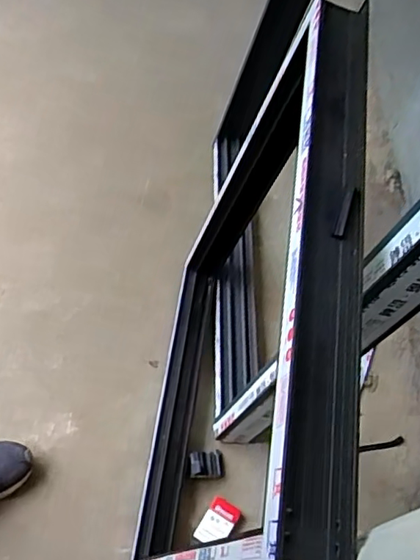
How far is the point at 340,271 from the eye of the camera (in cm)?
57.8

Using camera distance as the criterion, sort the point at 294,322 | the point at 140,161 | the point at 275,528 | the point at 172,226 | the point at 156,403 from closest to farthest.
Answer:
the point at 275,528 < the point at 294,322 < the point at 156,403 < the point at 172,226 < the point at 140,161

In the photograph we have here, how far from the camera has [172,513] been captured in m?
1.025

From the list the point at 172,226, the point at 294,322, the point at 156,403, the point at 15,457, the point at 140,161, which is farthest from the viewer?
the point at 140,161

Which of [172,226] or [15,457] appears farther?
[172,226]

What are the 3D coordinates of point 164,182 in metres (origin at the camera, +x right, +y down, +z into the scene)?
(-0.120, -0.248, 1.493)

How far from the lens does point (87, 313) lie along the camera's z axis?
127.1 cm

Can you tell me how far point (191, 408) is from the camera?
114.0cm

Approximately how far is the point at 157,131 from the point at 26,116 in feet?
1.453

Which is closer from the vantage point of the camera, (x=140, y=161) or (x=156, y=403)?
(x=156, y=403)

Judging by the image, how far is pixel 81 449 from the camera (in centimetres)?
109.8

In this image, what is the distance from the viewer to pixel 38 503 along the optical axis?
3.430ft

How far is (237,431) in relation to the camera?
109.1 cm

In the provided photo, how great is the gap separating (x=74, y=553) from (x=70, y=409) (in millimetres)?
281

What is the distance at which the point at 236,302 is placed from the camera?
128.5 cm

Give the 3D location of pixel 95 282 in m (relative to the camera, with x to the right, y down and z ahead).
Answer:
(-0.271, 0.007, 1.326)

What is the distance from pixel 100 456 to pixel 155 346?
265 millimetres

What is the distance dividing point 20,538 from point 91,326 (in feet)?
1.512

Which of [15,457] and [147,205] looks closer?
[15,457]

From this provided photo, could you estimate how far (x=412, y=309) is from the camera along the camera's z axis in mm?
667

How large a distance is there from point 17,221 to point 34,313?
307 millimetres

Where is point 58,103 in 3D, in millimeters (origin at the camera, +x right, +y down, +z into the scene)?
(-485, -556, 1852)

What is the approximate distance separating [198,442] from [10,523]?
39.4 cm
